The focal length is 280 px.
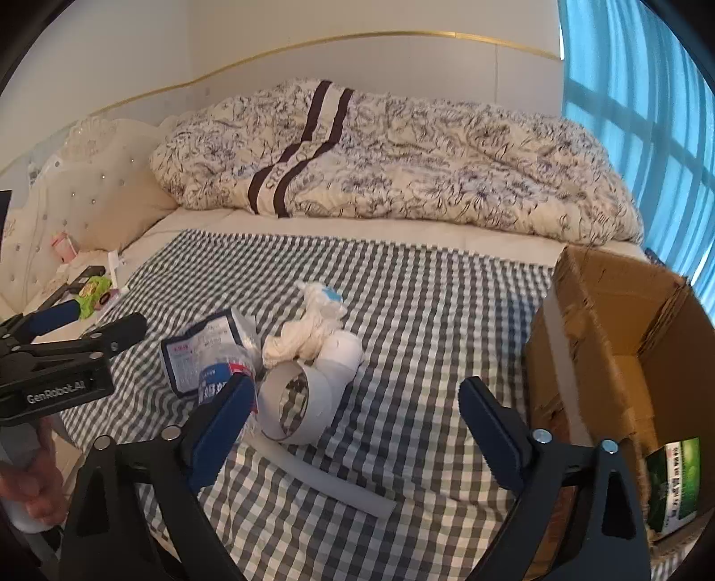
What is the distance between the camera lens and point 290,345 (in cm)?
28.9

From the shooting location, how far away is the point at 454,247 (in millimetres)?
485

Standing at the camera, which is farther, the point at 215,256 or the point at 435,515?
the point at 215,256

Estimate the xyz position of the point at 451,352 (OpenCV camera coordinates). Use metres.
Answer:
(0.112, 0.062, 0.312)

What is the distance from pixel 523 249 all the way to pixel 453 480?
441mm

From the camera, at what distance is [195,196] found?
74.1 cm

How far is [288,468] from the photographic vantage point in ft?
0.72

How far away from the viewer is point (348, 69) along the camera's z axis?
958mm

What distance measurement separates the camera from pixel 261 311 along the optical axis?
38.7cm

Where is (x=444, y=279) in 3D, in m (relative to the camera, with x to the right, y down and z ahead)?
(0.135, -0.031, 0.410)

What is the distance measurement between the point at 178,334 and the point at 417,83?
50.90 inches

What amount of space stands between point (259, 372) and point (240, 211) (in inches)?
22.74

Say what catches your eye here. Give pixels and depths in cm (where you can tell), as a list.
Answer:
- green pack (675, 478)
- grey strip (322, 474): 21.4 cm
- white pipe fitting (309, 393): 22.3 cm
- cardboard box (626, 340)

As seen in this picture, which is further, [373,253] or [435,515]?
[373,253]

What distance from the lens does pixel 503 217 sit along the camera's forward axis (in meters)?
0.49

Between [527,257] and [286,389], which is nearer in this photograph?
[286,389]

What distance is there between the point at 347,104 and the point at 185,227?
701mm

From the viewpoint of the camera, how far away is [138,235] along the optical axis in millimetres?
687
